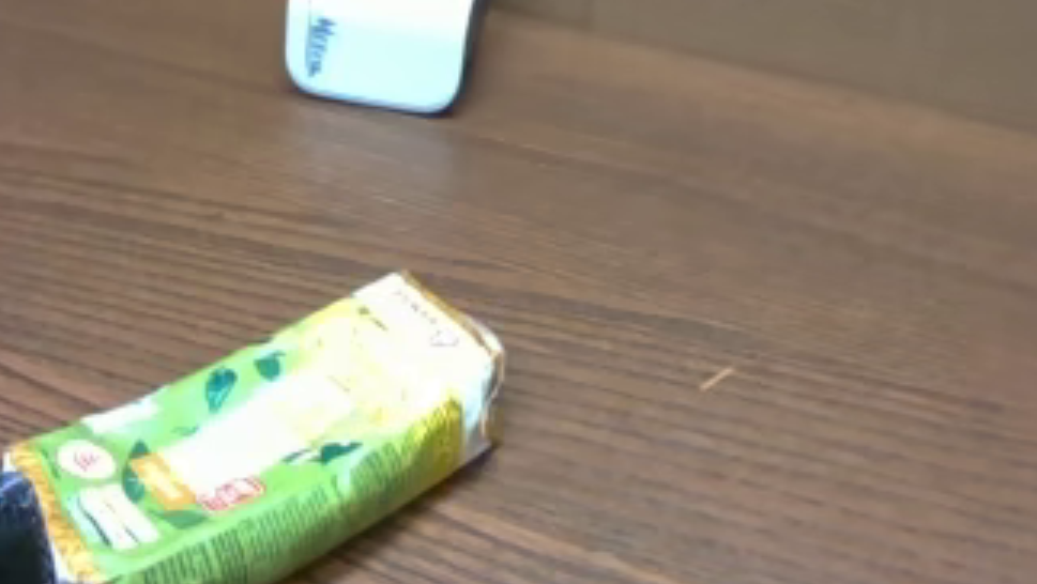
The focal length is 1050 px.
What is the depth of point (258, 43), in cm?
57.2
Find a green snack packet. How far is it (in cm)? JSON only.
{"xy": [210, 482], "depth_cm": 26.7}
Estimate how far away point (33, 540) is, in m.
0.09
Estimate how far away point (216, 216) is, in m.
0.42
